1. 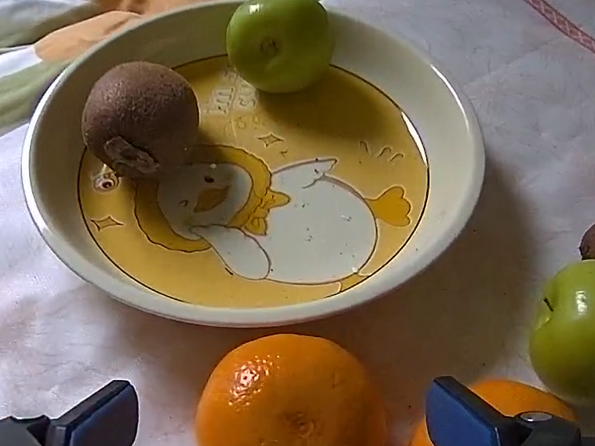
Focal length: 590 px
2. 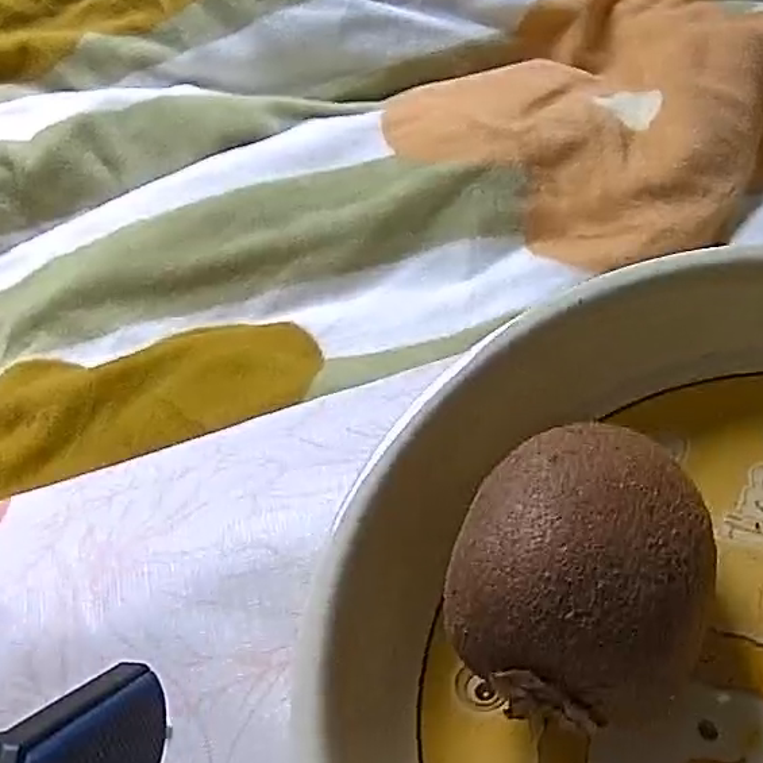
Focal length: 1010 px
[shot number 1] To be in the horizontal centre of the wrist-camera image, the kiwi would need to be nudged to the right.
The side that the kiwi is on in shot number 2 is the right.
